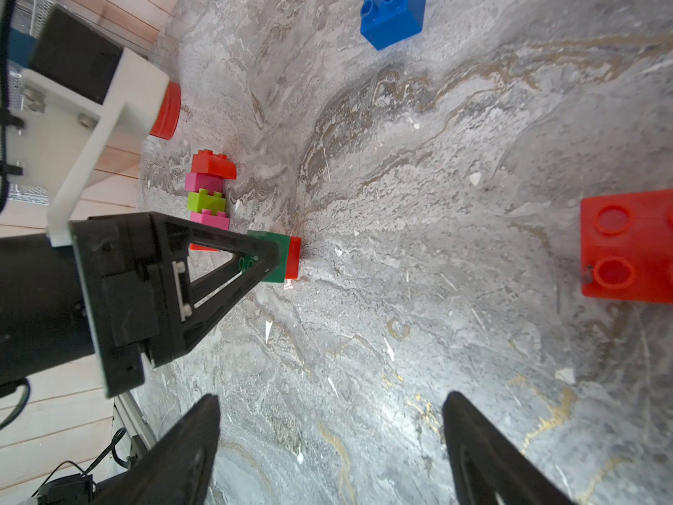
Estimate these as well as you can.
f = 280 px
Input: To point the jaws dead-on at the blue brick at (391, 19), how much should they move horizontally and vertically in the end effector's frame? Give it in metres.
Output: 0.031 metres right, 0.125 metres up
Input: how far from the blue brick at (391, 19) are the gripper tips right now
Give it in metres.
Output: About 0.188 metres
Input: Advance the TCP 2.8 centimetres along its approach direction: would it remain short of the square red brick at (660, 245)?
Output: No
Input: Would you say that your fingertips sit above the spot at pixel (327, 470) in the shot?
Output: Yes
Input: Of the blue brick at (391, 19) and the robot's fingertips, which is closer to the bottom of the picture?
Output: The robot's fingertips
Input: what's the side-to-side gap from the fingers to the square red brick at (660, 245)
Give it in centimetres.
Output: 9.7 centimetres right
